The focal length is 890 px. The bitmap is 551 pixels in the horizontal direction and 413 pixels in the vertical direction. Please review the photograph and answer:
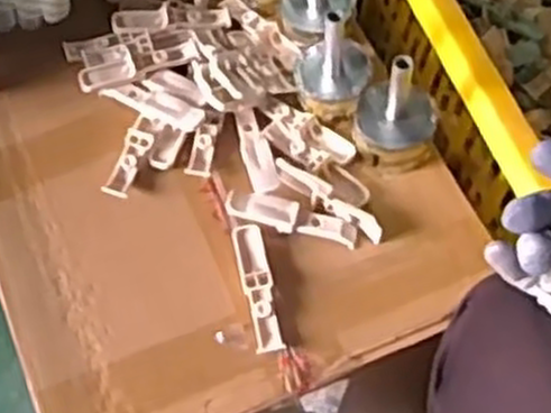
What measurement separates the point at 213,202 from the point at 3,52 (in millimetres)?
228

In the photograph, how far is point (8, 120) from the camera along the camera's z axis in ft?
2.364

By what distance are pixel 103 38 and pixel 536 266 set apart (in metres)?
0.425

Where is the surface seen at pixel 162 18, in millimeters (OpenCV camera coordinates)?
(-98, -161, 759)

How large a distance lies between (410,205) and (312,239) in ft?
0.276

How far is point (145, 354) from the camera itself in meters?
0.632

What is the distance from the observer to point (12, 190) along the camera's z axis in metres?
0.689

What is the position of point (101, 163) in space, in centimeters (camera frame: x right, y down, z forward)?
(-13.9, -3.5, 70.5)

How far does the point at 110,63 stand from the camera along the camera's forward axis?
73.2 centimetres

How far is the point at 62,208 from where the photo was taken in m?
0.686

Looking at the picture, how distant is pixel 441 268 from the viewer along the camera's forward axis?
0.680m

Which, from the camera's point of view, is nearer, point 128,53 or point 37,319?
point 37,319

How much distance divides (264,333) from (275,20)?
28.6 centimetres

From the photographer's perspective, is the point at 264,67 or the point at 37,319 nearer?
the point at 37,319

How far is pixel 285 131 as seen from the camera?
0.722m

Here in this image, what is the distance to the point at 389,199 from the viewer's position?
0.708 metres

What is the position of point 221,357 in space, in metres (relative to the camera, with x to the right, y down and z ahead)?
(-0.039, 0.107, 0.634)

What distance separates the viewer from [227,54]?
73.2cm

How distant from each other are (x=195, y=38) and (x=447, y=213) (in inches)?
10.00

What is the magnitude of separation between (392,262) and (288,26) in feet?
0.739
